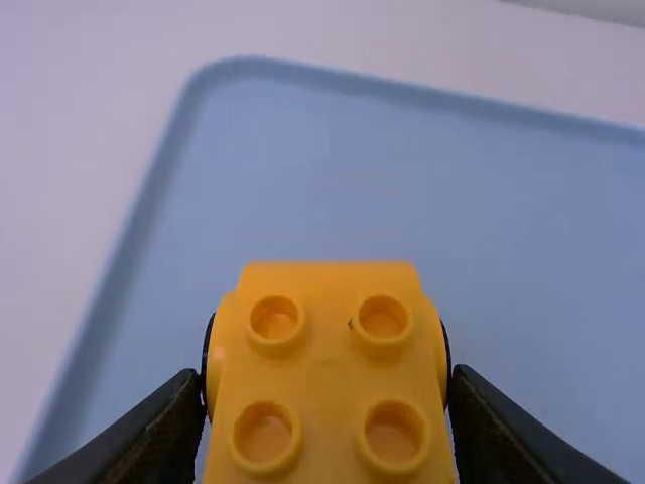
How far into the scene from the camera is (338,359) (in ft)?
0.261

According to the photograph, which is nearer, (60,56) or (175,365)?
(175,365)

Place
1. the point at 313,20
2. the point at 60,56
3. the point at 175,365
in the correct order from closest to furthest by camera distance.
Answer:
the point at 175,365, the point at 60,56, the point at 313,20

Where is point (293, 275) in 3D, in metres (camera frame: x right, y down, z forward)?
(-0.007, 0.007, 0.095)

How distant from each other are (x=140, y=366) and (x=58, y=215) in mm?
75

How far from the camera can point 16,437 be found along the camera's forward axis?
0.119m

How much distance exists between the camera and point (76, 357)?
132 mm

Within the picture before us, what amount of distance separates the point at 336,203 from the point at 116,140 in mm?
106

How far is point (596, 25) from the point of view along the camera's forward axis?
0.990ft

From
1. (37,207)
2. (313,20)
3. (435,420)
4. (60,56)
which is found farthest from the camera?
(313,20)

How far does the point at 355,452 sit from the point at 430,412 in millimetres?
16

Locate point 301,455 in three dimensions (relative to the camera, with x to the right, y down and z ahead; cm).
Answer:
(-0.4, 3.7, 7.0)

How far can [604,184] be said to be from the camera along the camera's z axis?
0.207m

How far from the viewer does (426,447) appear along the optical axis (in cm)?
6.9

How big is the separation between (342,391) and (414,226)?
0.113 metres

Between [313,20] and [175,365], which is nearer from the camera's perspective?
[175,365]

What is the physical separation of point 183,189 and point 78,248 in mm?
47

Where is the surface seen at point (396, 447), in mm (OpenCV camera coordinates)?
(13, 37, 72)

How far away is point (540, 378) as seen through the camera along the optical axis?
14.8cm

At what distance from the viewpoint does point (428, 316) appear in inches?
3.52

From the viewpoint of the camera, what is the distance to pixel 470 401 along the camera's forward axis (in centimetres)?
7.6

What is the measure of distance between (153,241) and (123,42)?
0.448 feet

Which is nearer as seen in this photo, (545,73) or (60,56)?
(60,56)
